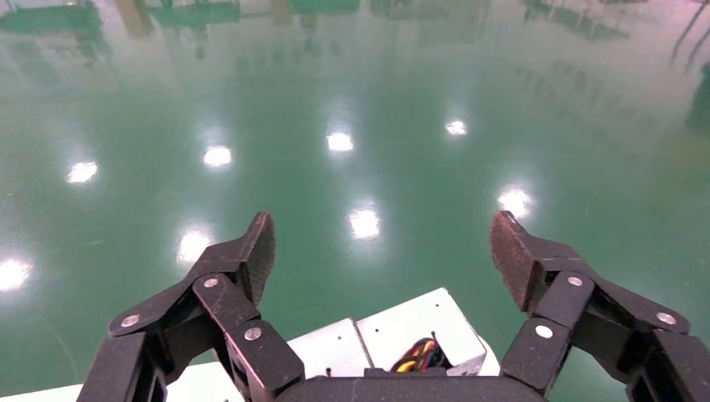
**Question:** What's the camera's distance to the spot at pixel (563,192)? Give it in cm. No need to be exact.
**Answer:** Around 117 cm.

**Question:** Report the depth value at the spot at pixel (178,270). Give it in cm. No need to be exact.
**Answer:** Around 89 cm.

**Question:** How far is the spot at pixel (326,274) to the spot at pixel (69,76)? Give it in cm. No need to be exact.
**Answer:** Around 167 cm.

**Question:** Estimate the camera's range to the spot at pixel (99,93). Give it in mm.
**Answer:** Around 1560 mm.

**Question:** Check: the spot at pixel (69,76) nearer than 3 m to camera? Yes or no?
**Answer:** Yes.

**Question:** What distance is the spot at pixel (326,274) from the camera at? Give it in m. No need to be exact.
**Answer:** Around 0.90 m.

